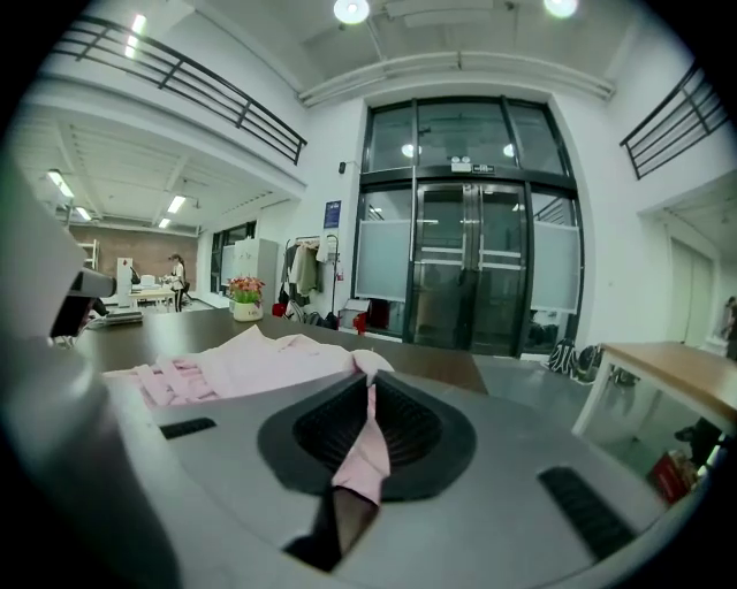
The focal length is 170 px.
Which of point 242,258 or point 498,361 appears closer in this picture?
point 498,361

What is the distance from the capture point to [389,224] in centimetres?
260.8

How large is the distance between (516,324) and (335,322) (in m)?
2.524

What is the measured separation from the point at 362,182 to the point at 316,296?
2.051 metres

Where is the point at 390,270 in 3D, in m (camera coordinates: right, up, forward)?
(0.308, 0.258, 2.619)

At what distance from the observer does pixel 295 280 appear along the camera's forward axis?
7.465 ft

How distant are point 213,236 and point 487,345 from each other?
26.304 ft

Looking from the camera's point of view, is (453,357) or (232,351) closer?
(232,351)

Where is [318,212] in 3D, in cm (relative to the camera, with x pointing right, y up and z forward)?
(-87.5, 126.5, 270.2)

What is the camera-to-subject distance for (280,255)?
10.087 feet

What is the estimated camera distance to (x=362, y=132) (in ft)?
8.243

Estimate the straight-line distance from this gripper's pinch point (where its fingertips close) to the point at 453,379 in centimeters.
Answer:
33.8

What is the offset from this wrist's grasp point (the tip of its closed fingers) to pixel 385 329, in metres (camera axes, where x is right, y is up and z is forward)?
(0.238, -0.616, 2.612)

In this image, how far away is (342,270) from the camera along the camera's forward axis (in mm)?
2477

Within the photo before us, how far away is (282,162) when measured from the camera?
7.292 ft

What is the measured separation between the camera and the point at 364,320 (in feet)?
7.427

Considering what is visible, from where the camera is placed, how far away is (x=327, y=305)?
2661 mm

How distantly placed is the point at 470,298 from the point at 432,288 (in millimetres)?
539

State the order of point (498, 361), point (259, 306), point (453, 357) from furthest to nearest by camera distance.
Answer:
1. point (498, 361)
2. point (259, 306)
3. point (453, 357)

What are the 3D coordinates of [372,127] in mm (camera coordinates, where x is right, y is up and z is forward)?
(34, 3145, 2669)

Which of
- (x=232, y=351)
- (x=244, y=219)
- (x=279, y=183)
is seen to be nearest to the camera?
(x=232, y=351)

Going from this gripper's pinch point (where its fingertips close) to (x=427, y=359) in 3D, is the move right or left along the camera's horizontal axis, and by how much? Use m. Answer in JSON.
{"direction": "right", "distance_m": 0.163}

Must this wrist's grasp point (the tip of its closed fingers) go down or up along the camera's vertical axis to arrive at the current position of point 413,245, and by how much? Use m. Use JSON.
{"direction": "up", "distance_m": 0.654}

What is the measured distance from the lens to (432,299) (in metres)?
2.356

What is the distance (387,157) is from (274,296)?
130.21 inches

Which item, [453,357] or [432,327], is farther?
[432,327]

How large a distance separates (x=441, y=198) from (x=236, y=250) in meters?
3.828
